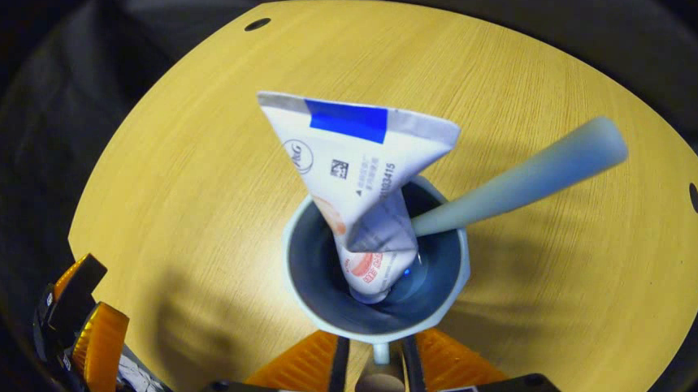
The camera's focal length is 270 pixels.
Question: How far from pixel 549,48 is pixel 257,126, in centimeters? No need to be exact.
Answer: 44 centimetres

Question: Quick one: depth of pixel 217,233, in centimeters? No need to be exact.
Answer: 22 centimetres

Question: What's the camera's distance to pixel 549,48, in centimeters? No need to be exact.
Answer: 25 centimetres

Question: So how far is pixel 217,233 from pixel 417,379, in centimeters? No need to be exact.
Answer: 21 centimetres

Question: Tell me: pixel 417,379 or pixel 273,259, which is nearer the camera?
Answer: pixel 417,379

